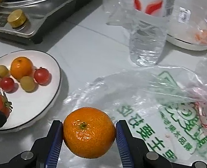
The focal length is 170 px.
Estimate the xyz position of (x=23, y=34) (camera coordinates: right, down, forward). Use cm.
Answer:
(-15.8, -10.0, 29.1)

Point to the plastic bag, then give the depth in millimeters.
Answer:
(172,109), 248 millimeters

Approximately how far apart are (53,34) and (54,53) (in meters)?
0.083

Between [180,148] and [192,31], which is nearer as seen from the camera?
[180,148]

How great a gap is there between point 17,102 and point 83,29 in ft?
0.829

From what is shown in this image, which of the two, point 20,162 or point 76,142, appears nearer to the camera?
point 20,162

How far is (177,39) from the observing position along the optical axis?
1.085ft

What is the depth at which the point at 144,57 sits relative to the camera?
0.303 m

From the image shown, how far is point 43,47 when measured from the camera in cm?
35.9

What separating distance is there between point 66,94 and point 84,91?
2.89 inches

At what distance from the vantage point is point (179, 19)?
0.321 metres

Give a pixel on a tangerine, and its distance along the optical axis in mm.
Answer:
(89, 133), 106 mm

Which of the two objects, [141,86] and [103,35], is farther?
[103,35]

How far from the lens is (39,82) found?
0.865ft

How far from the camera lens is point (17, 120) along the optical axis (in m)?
0.225

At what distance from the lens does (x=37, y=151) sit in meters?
0.081

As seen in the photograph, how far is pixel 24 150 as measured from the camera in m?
0.201

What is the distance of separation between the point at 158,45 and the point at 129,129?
0.220 metres

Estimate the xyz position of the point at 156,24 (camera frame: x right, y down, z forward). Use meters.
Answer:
(0.087, -0.096, 0.246)
